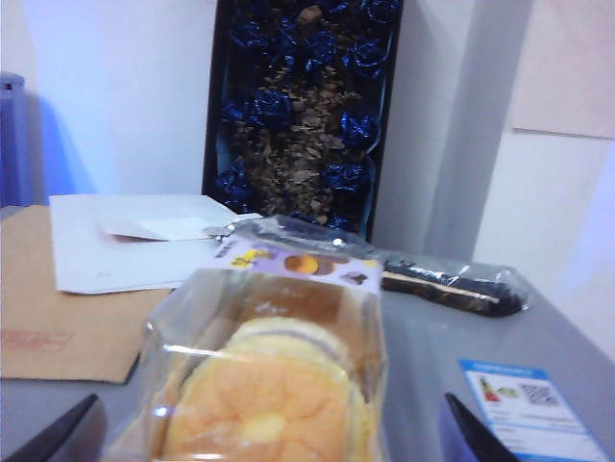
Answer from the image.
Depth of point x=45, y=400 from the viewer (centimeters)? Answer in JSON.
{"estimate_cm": 16.5}
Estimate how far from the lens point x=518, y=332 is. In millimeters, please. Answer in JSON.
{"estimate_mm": 267}
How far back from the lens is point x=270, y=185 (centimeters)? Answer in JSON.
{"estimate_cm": 53.7}
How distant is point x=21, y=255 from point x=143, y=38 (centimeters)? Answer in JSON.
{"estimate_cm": 44.2}
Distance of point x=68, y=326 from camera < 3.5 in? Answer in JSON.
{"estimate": false}
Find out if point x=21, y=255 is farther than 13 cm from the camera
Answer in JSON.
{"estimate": true}
